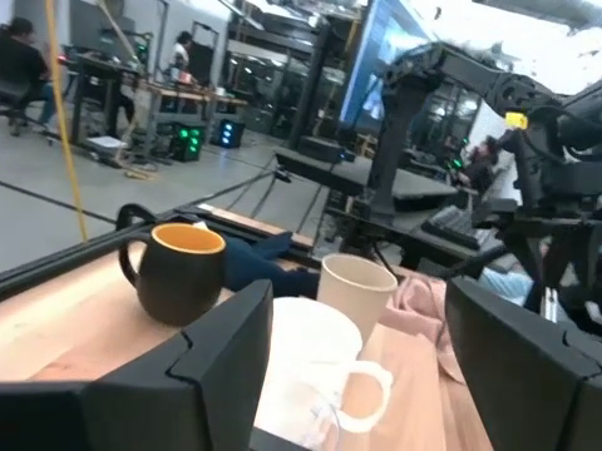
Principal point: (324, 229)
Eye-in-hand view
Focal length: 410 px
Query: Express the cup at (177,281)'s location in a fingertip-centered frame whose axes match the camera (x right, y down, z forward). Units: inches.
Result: (-7.1, 1.6, 14.3)
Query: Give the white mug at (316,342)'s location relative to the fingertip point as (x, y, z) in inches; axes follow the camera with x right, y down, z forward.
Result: (-0.6, 2.8, 8.4)
